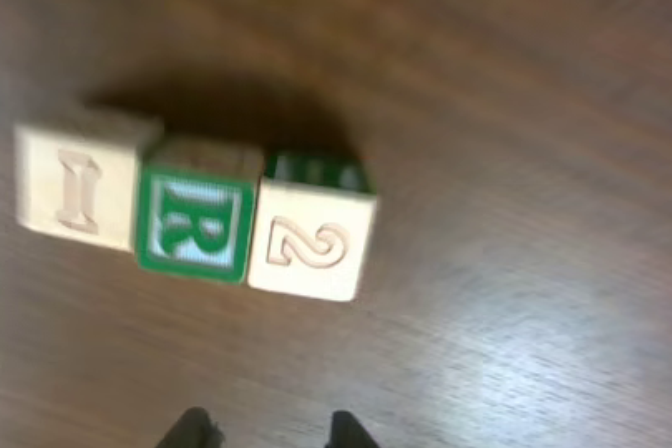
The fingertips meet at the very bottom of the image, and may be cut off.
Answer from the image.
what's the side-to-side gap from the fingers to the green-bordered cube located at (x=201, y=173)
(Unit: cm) From here, 1.6 centimetres to the left.
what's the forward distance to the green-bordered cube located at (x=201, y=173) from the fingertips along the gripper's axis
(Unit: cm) 5.8 centimetres or so.
